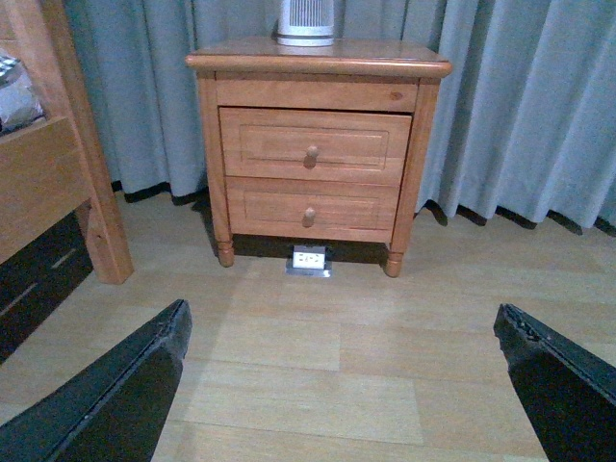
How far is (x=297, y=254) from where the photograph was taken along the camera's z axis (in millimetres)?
964

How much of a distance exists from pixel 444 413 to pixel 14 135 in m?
0.83

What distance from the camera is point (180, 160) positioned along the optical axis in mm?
1099

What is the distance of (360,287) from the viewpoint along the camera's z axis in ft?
3.02

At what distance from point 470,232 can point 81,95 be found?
1.02 meters

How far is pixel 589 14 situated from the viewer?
2.775 ft

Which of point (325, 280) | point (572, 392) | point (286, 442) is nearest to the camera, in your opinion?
point (572, 392)

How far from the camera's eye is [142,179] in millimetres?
1160

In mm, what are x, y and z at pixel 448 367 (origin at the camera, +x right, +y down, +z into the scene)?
(264, 246, 721)

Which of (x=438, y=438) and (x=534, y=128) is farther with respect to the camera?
(x=534, y=128)

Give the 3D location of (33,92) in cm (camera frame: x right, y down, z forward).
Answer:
(-47.1, -24.7, 65.3)

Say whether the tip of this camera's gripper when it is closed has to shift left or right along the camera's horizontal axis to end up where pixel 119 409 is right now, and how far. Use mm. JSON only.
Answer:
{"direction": "left", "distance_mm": 44}

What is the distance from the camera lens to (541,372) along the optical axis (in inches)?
3.29

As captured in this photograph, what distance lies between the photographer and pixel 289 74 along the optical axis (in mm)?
695

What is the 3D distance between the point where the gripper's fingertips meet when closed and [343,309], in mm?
768

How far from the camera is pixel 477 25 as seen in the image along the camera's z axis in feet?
2.89

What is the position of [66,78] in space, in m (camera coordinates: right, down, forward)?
(-0.411, -0.270, 0.650)

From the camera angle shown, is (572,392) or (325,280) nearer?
(572,392)

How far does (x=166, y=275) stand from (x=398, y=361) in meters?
0.58

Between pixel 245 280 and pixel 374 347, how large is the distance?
34.9 centimetres

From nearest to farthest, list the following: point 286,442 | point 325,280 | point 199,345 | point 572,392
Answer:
point 572,392, point 286,442, point 199,345, point 325,280

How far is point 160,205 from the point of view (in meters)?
1.23

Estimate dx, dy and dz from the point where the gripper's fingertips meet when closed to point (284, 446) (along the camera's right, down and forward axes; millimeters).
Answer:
(-45, 302, 487)

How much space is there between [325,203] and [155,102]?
604mm

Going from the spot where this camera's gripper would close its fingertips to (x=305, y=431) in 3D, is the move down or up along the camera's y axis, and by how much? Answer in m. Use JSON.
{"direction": "down", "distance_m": 0.289}

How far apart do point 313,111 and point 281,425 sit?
1.831 ft

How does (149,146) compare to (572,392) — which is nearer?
(572,392)
